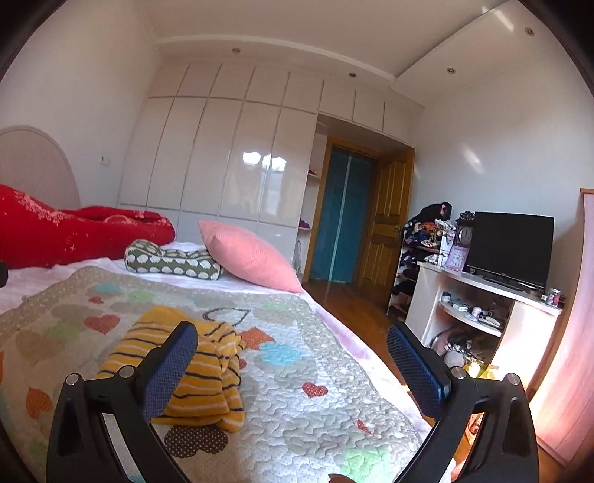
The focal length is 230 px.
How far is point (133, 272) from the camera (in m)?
0.71
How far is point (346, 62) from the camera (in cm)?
181.0
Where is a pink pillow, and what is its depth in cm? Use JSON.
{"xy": [240, 250], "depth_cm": 75.4}
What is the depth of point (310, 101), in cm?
217.6
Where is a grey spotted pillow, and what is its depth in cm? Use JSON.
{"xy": [145, 257], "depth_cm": 73.0}
